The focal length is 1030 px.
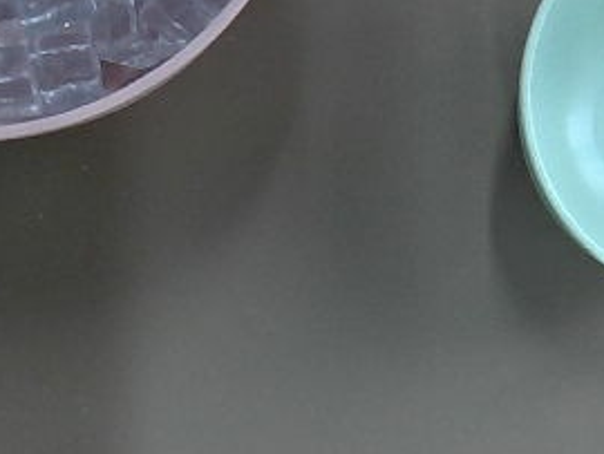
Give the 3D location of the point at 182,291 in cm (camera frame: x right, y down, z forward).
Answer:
(-4.3, 2.4, 37.3)

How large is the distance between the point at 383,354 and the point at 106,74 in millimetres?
141

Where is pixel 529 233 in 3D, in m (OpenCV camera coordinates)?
(0.083, 0.003, 0.382)

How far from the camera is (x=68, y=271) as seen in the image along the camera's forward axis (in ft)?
1.22

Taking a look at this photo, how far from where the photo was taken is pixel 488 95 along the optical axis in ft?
1.26

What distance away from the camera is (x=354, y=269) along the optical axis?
0.38m

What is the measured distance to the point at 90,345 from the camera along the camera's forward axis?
37.0cm

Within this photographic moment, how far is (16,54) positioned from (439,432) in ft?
0.64

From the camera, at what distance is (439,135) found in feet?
1.26

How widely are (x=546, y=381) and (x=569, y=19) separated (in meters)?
0.13

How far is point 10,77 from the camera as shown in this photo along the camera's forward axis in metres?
0.33

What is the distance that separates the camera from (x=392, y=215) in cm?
38.0

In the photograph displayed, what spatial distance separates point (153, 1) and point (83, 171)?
82 millimetres

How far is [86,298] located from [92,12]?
0.11 metres

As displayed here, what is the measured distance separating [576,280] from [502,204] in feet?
0.13

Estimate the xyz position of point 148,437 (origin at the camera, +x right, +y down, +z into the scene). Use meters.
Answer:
(-0.055, 0.076, 0.369)

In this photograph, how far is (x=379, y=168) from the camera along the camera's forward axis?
381 millimetres

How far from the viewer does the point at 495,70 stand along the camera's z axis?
0.39m
